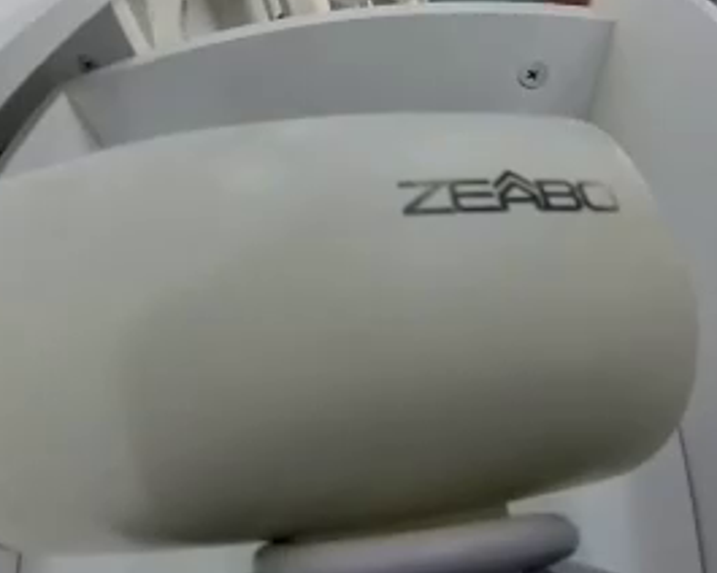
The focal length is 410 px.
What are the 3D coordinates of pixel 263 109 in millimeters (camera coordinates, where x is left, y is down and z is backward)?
(51, -95, -217)

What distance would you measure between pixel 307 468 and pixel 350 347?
1.8 cm

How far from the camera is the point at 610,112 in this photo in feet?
0.58

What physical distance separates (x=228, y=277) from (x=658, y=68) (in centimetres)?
17.5

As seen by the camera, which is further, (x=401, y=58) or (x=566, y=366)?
(x=401, y=58)

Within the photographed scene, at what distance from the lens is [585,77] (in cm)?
18.6

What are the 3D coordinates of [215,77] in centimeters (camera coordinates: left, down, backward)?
(7.4, -10.8, -20.3)

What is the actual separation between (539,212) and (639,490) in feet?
0.39

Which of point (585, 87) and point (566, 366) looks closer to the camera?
point (566, 366)

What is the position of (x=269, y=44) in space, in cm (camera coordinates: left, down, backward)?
(4.4, -11.7, -19.0)

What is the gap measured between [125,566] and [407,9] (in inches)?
10.43

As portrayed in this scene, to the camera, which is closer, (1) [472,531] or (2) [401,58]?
(1) [472,531]

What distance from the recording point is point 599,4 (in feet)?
0.57

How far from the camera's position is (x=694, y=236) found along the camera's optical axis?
0.375ft

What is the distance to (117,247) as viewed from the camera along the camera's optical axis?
0.05 meters

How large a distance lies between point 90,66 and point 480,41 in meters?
0.21

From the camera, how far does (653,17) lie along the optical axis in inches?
5.04

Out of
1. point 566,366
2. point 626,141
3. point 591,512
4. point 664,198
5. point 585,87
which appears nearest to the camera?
point 566,366

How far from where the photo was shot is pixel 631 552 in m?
0.10

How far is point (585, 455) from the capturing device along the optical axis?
0.170 feet

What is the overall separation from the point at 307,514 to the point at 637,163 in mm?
186

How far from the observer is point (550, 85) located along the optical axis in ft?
0.64

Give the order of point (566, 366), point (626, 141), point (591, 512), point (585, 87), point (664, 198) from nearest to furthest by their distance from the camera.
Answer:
point (566, 366) < point (591, 512) < point (664, 198) < point (626, 141) < point (585, 87)
